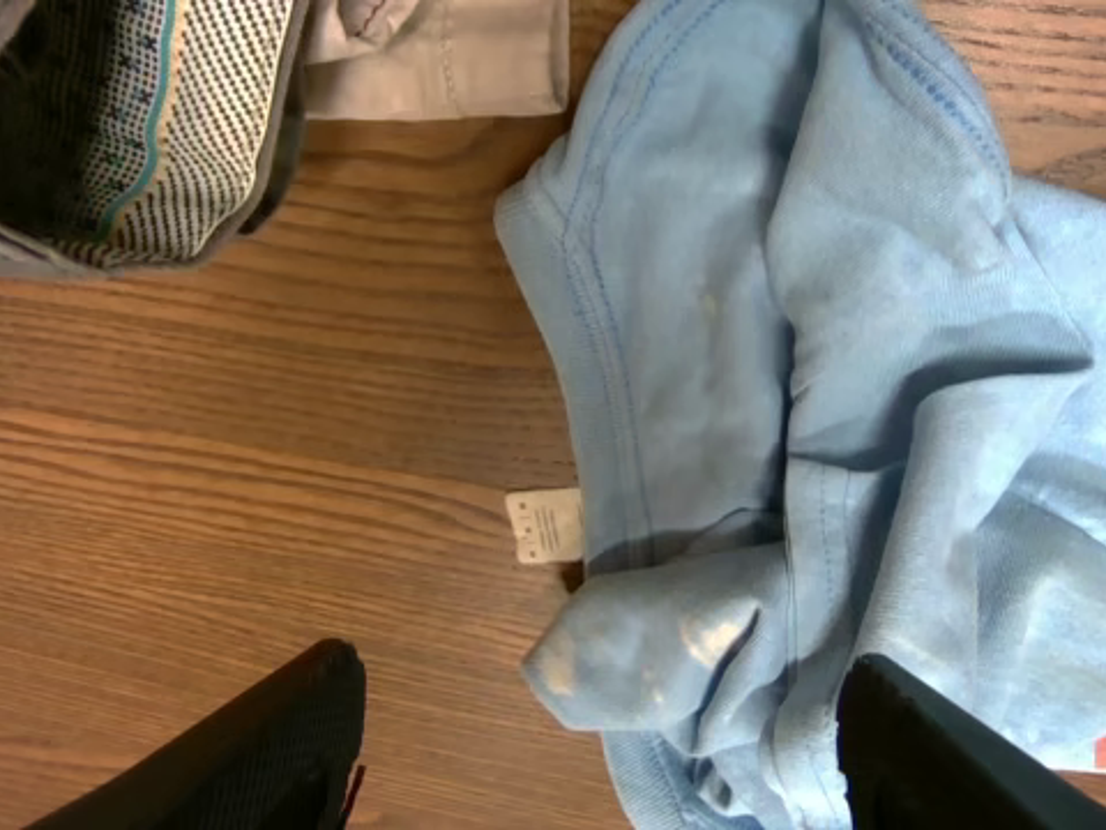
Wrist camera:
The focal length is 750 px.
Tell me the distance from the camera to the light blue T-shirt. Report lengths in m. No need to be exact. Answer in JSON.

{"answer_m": 0.19}

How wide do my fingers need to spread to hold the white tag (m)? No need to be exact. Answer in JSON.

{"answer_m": 0.02}

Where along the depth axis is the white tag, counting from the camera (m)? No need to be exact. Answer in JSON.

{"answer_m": 0.24}

